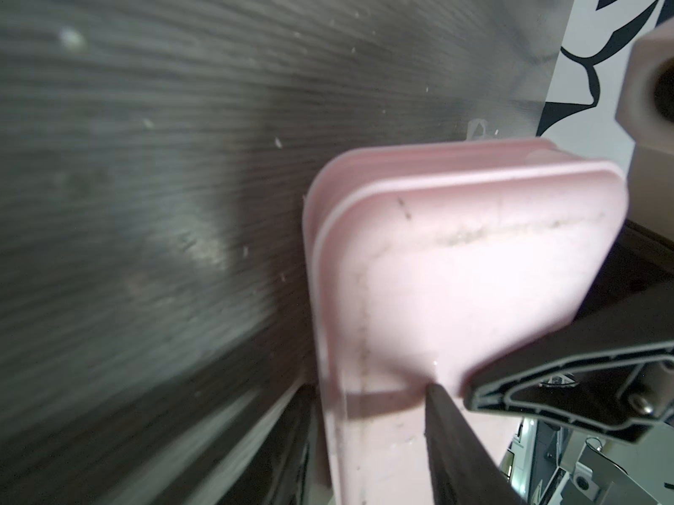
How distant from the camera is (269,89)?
62 mm

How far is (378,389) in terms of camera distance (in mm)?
86

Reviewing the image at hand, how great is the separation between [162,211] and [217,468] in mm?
72

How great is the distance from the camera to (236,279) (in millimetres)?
71

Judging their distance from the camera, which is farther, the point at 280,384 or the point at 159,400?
the point at 280,384

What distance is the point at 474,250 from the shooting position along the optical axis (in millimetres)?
66

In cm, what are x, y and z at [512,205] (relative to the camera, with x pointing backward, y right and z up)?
(-6.3, 4.2, 1.1)

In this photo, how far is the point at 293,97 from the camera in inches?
2.63

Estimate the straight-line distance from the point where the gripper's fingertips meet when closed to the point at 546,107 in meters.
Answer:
0.70

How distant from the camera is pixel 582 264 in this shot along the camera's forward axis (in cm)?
7.8

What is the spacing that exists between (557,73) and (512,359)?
26.47 inches

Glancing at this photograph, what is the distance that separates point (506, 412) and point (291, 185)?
0.11 metres

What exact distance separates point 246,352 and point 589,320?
0.361ft

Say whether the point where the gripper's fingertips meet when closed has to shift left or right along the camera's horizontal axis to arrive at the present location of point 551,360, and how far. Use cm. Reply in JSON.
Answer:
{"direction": "right", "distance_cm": 6.2}

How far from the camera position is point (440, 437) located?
0.07 m

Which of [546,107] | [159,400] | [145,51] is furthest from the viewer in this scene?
[546,107]

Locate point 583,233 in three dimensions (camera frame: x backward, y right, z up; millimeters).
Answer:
(-71, 68, 5)

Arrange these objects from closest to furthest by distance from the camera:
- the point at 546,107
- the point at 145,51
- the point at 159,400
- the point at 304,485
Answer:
the point at 145,51 → the point at 159,400 → the point at 304,485 → the point at 546,107

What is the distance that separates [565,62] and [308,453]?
0.73 meters

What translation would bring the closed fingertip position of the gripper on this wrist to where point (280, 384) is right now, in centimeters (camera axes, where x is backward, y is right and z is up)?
(-0.3, -2.8, 0.7)

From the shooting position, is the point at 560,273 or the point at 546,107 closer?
the point at 560,273

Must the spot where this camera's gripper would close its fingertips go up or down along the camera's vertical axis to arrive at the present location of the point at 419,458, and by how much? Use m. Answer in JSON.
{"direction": "down", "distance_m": 0.027}

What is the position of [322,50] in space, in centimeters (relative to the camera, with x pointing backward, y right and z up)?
(-6.9, -0.3, 4.7)

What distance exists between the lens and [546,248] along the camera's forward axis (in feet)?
0.23

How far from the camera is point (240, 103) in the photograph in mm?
58

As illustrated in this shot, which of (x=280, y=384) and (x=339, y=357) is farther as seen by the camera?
(x=280, y=384)

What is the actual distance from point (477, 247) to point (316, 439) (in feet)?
0.29
